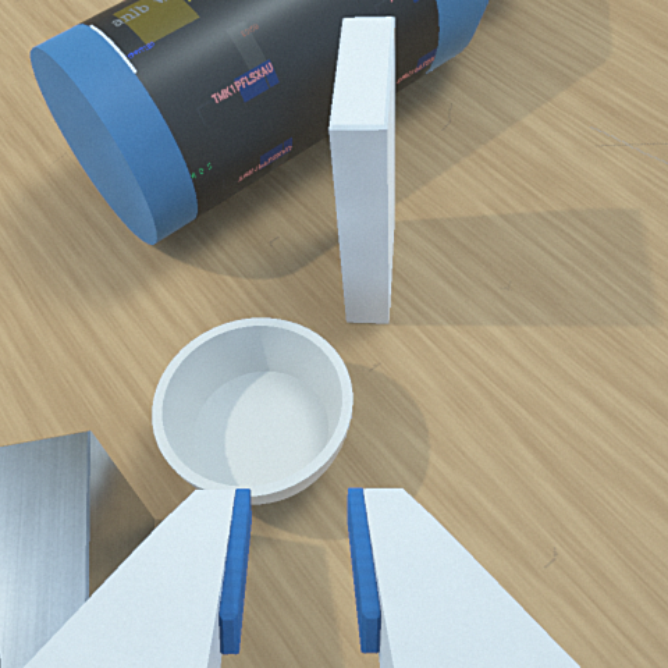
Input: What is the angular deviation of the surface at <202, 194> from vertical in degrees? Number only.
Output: 12
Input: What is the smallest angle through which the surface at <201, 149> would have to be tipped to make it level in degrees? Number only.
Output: 74
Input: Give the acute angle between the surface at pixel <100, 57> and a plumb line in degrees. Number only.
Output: 78
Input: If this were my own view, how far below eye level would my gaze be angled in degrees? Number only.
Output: 56
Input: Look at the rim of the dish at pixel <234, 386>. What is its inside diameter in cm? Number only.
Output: 4.6
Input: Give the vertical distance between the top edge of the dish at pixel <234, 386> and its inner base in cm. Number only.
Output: 1.6
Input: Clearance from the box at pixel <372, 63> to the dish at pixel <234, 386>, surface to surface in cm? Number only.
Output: 1.9
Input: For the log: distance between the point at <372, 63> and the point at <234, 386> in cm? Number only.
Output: 9.4
